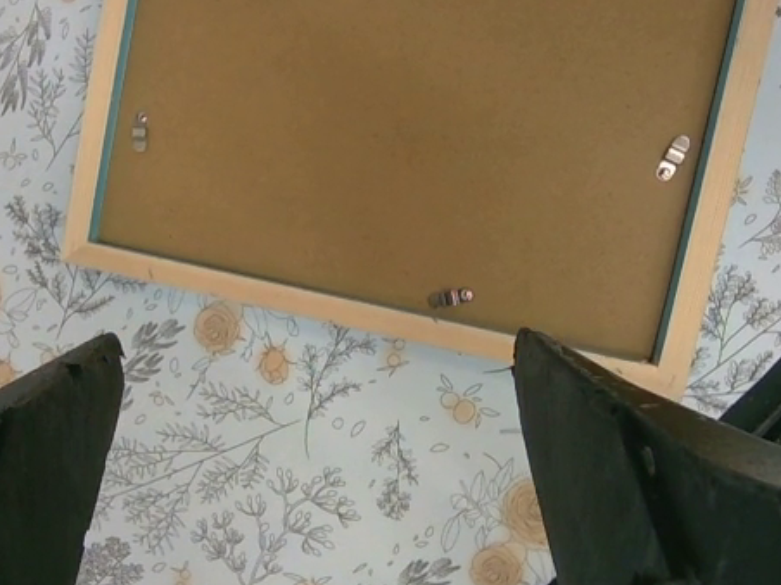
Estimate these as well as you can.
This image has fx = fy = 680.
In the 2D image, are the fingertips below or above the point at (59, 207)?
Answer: below
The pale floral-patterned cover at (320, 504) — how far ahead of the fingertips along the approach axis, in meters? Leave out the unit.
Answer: 0.061
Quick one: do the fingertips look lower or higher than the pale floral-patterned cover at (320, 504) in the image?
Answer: higher
